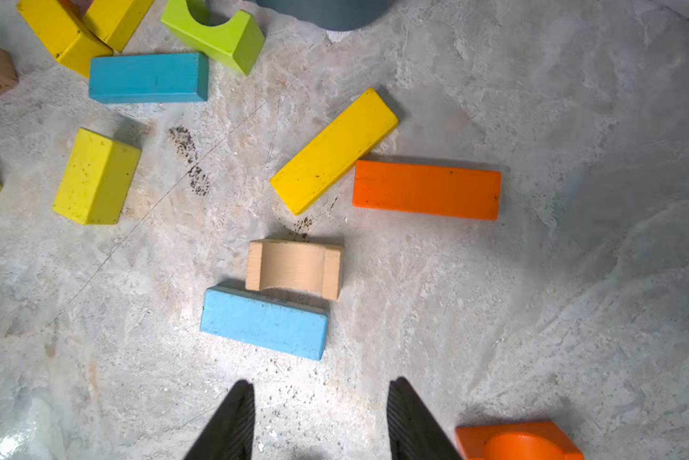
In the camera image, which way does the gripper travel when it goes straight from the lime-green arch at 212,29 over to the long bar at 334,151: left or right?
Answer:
Right.
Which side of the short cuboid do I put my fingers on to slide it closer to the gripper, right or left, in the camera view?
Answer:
Left.
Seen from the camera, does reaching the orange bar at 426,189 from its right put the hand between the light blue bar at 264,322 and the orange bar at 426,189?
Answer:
No.
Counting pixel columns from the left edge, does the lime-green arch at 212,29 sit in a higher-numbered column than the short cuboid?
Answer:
Yes.
